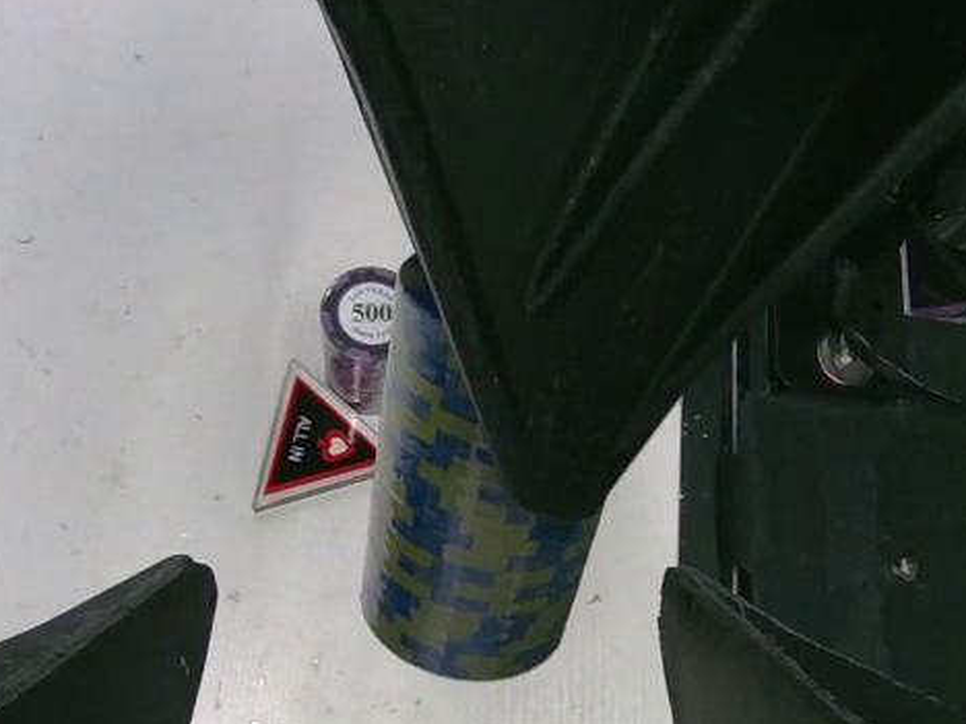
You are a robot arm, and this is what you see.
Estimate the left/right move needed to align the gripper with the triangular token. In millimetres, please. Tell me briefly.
Something like 58 millimetres left.
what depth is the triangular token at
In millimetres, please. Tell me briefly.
394 millimetres, roughly.
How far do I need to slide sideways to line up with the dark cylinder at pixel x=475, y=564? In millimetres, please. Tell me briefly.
Roughly 7 millimetres right for the dark cylinder at pixel x=475, y=564.
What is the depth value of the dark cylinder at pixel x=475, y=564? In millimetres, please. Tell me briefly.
Close to 140 millimetres.
